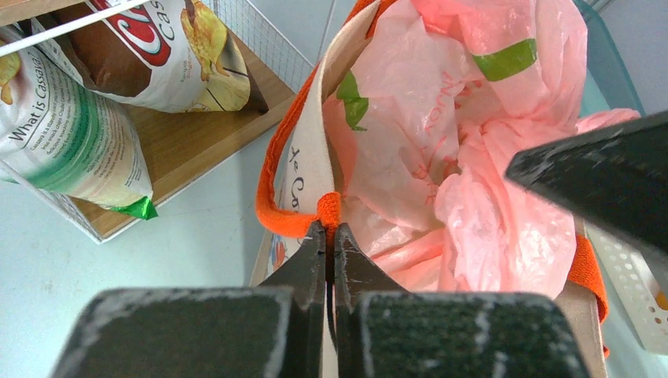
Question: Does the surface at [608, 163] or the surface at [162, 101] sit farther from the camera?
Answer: The surface at [162, 101]

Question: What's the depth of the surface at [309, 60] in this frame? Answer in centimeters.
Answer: About 41.6 cm

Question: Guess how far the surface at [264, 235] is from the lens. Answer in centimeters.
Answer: About 39.7 cm

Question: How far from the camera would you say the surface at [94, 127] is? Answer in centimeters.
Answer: About 27.1 cm

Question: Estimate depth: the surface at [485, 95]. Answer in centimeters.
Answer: About 19.3 cm

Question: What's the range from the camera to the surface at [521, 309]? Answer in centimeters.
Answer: About 3.3 cm

